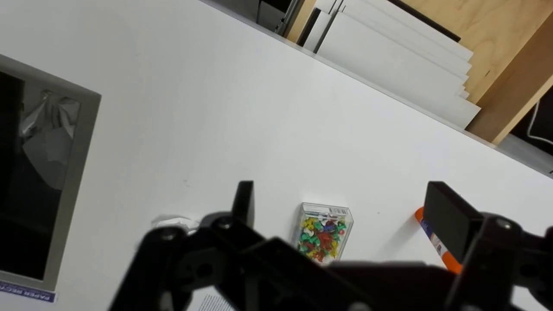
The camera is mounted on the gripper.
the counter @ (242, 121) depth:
36.5 centimetres
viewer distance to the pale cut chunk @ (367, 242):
not visible
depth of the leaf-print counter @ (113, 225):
no leaf-print counter in this image
